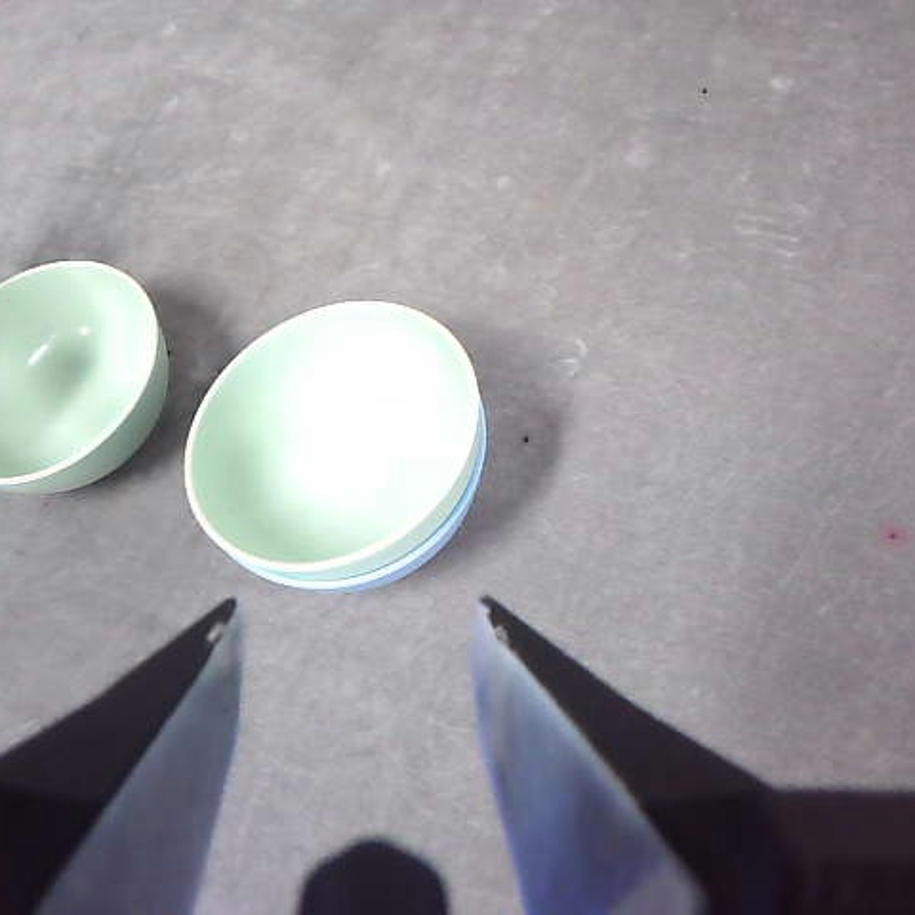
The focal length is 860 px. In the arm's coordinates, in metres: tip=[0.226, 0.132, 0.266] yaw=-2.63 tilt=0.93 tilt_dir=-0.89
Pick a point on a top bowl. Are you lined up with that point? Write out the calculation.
Top bowl: at (334, 437)
Going straight down, the gripper lands at: (488, 839)
Offset right in the image ~ -0.063 m
Offset up in the image ~ 0.183 m
Image right, in the arm's axes = (cos(yaw), sin(yaw)) = (cos(-2.63), sin(-2.63)) = (-0.872, -0.490)
Image up, in the arm's axes = (-sin(yaw), cos(yaw)) = (0.490, -0.872)
Move = offset right * image right + offset up * image up = -0.063 * (-0.872, -0.490) + 0.183 * (0.490, -0.872) = (0.145, -0.129) m
Goal = tip + move = (0.226, 0.132) + (0.145, -0.129) = (0.371, 0.003) m
Length of the move = sqrt(0.145**2 + (-0.129)**2) = 0.194 m
Lined up (within 0.02 m)? 0.194 >= 0.02, so no
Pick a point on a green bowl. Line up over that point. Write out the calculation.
Green bowl: at (63, 395)
Going straight down, the gripper lands at: (488, 839)
Offset right in the image ~ -0.229 m
Offset up in the image ~ 0.238 m
Image right, in the arm's axes = (cos(yaw), sin(yaw)) = (cos(-2.63), sin(-2.63)) = (-0.872, -0.490)
Image up, in the arm's axes = (-sin(yaw), cos(yaw)) = (0.490, -0.872)
Move = offset right * image right + offset up * image up = -0.229 * (-0.872, -0.490) + 0.238 * (0.490, -0.872) = (0.316, -0.095) m
Goal = tip + move = (0.226, 0.132) + (0.316, -0.095) = (0.542, 0.037) m
Length of the move = sqrt(0.316**2 + (-0.095)**2) = 0.330 m
Lined up already (within 0.02 m)? 0.330 >= 0.02, so no
